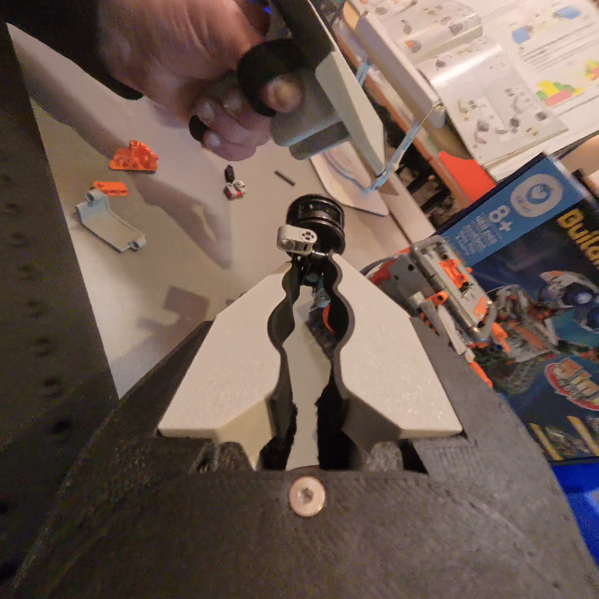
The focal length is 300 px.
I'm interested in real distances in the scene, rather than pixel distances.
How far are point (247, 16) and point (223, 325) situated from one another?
19.1cm

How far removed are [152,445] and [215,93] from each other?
216 mm

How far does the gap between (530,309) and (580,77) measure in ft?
1.050

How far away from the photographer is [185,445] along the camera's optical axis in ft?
0.204

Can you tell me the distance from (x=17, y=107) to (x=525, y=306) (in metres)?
0.505

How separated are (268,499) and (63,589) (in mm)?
28

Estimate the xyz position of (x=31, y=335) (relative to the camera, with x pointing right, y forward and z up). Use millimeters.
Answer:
(-131, 154, -17)

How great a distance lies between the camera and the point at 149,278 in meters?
0.224

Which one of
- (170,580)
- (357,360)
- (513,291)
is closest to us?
(170,580)

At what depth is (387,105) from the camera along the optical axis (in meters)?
1.771

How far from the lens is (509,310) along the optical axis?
1.190 feet

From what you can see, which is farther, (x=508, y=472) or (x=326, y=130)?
(x=326, y=130)

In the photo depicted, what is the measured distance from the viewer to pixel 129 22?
18.3 centimetres

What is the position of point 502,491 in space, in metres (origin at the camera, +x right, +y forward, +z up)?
(0.037, 0.054, -0.034)

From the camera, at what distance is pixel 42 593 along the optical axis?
4.5 centimetres

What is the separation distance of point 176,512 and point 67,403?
0.137 meters

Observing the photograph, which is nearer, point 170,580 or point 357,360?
point 170,580

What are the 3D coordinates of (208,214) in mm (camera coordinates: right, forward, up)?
(-86, 289, 82)

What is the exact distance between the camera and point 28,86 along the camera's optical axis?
0.242 m

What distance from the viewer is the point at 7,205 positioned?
17.6 centimetres

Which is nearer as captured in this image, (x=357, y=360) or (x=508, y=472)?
(x=508, y=472)

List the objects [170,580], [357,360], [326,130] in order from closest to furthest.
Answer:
[170,580]
[357,360]
[326,130]

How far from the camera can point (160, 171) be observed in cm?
28.0
